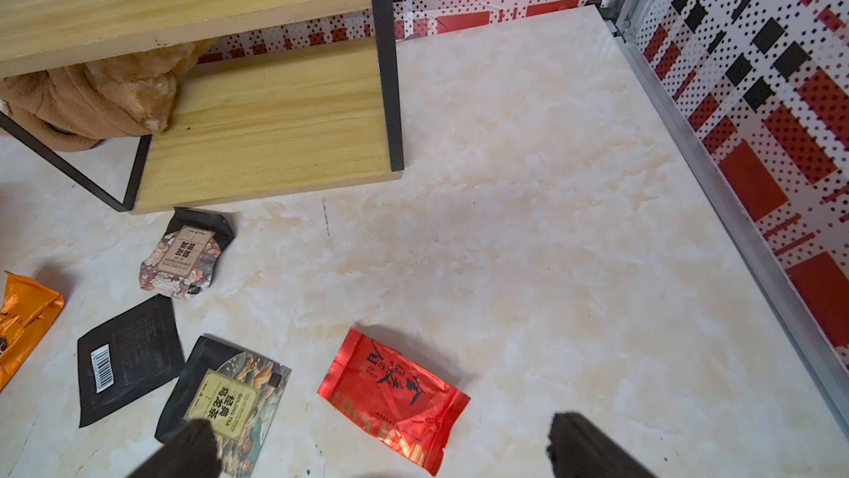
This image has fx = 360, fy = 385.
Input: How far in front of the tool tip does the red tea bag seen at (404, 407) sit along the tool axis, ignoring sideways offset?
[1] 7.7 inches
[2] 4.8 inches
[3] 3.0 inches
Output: 2
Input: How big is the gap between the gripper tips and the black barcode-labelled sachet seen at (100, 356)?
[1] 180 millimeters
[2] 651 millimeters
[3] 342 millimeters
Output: 3
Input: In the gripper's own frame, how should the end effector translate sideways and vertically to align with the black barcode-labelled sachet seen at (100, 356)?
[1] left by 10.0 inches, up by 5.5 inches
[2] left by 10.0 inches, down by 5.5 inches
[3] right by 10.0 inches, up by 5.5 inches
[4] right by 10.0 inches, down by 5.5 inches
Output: 2
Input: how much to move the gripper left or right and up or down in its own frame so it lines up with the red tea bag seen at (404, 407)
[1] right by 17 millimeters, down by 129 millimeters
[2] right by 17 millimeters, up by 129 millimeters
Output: 1
